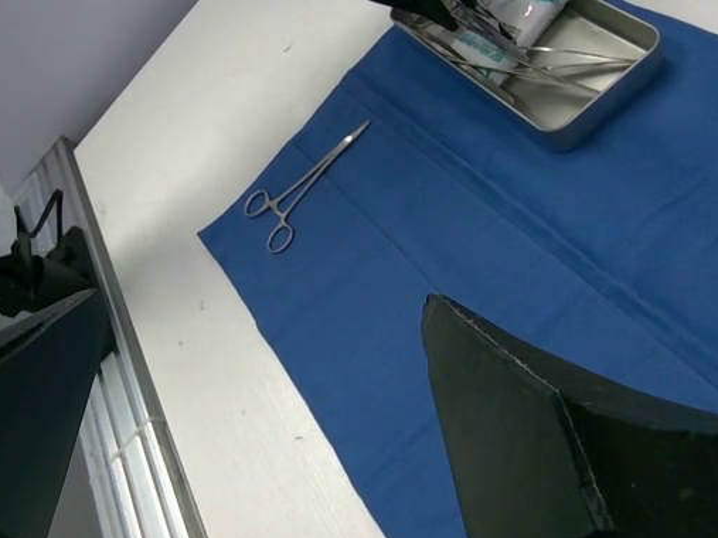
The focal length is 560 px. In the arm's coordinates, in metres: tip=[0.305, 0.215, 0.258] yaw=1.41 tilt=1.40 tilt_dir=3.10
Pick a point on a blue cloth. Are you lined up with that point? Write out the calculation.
Blue cloth: at (585, 248)
Spot straight below the gripper: (522, 425)
Gap right in the picture ≈ 0.058 m
Gap up in the picture ≈ 0.099 m
Picture right, in the arm's axes = (cos(yaw), sin(yaw)) = (cos(1.41), sin(1.41)) = (0.160, 0.987)
Picture up, in the arm's axes = (-sin(yaw), cos(yaw)) = (-0.987, 0.160)
Move = gap right · picture right + gap up · picture up = 0.058 · (0.160, 0.987) + 0.099 · (-0.987, 0.160) = (-0.088, 0.073) m
Goal = tip + move = (0.305, 0.215) + (-0.088, 0.073) = (0.217, 0.288) m
Distance to move = √((-0.088)² + 0.073²) = 0.114 m
Lined up (within 0.02 m)? 0.114 ≥ 0.02, so no
